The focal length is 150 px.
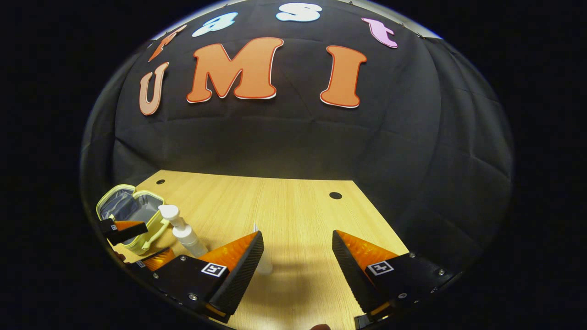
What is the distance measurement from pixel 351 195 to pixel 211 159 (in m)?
0.614

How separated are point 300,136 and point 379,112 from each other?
0.357 meters

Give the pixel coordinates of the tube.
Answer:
[264,266]

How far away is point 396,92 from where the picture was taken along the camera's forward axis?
1.432 ft

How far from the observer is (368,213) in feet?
1.466

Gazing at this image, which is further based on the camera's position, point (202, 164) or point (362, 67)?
point (202, 164)

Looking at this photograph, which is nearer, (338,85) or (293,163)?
(338,85)

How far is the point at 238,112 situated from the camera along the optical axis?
18.49 inches

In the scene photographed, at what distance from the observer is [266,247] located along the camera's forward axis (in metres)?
0.314

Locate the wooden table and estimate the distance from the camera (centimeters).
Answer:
(284, 206), 47.4 centimeters

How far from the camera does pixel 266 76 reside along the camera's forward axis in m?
0.401

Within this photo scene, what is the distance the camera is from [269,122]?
1.645 feet

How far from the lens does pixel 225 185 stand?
559 mm

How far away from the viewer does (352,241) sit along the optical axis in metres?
0.113

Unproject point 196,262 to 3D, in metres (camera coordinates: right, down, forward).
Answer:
(-0.067, 0.073, 0.064)

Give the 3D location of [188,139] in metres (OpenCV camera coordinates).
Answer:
(-0.451, -0.147, 0.502)

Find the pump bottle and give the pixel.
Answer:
(183, 234)

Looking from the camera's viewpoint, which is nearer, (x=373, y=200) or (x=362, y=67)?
(x=362, y=67)

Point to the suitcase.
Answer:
[128, 206]

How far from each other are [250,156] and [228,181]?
16.1 cm

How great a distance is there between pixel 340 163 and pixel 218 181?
1.773 ft
